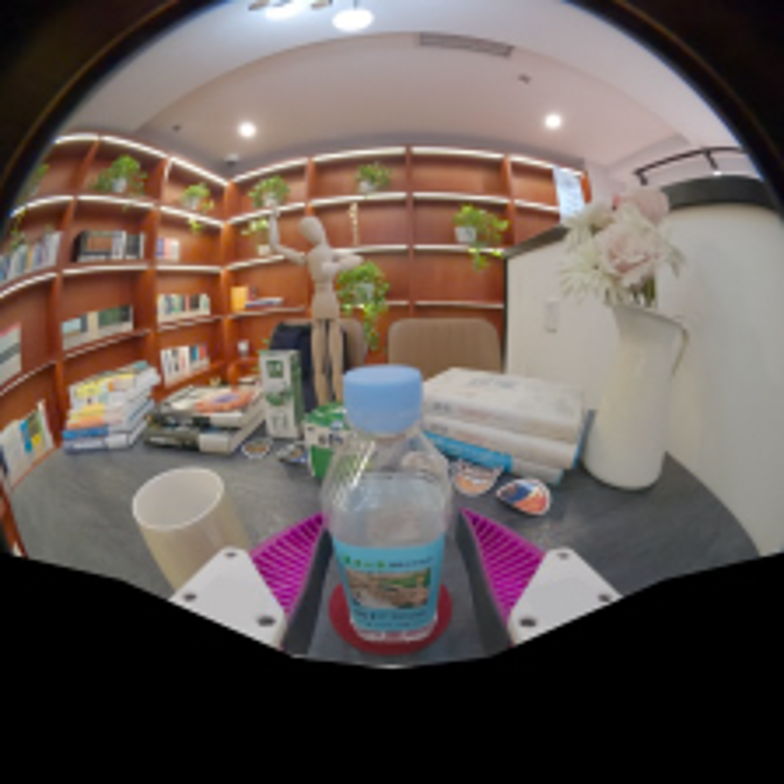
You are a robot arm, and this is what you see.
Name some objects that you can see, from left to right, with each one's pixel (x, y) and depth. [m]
- white cup: [183, 516], 0.198 m
- green potted plant: [194, 197], 1.622 m
- book: [197, 404], 0.477 m
- green potted plant: [257, 229], 2.078 m
- green potted plant: [271, 190], 1.942 m
- green and white box: [278, 369], 0.427 m
- wooden mannequin figure: [320, 260], 0.373 m
- green and white box: [327, 428], 0.324 m
- red round coaster: [337, 603], 0.179 m
- green potted plant: [362, 288], 2.146 m
- green potted plant: [372, 176], 1.929 m
- clear plastic water bottle: [386, 491], 0.109 m
- beige chair: [428, 344], 1.043 m
- green potted plant: [481, 229], 1.977 m
- book: [484, 456], 0.355 m
- book: [537, 407], 0.342 m
- book: [558, 453], 0.298 m
- white pitcher vase: [631, 418], 0.260 m

